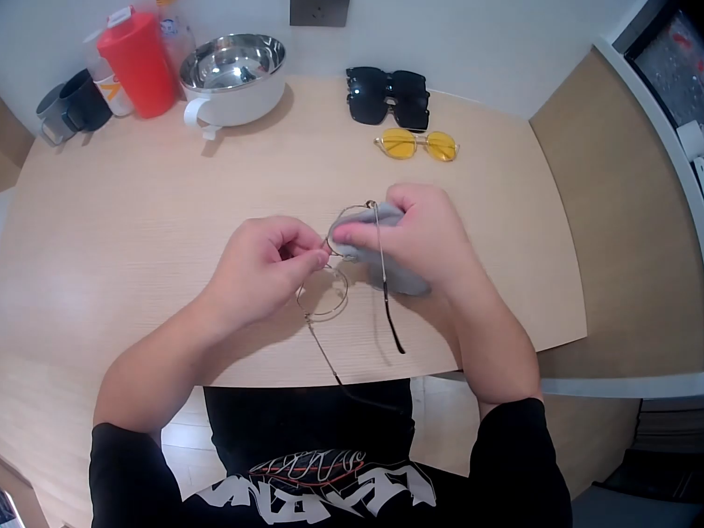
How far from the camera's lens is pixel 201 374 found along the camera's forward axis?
25.2 cm

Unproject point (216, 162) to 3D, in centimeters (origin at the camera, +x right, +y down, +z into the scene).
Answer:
(-19.0, -14.7, 35.8)

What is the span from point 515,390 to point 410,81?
0.512 meters

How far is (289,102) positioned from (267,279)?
33.4 centimetres

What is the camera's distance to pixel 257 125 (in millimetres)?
384

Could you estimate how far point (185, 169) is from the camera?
1.128 feet

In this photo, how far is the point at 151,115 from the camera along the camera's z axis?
349mm

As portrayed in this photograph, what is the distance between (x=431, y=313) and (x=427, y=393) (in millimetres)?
932

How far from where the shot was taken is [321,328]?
327mm

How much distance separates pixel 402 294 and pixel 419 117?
307 mm

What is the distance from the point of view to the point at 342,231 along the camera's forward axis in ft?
0.840

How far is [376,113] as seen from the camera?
0.422 m

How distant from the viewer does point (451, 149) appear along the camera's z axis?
0.431 m

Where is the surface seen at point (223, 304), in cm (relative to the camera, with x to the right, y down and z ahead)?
(-10.0, 3.1, 20.8)

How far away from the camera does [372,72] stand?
1.370 feet

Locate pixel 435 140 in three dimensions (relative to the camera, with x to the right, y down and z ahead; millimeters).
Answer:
(135, -198, 418)
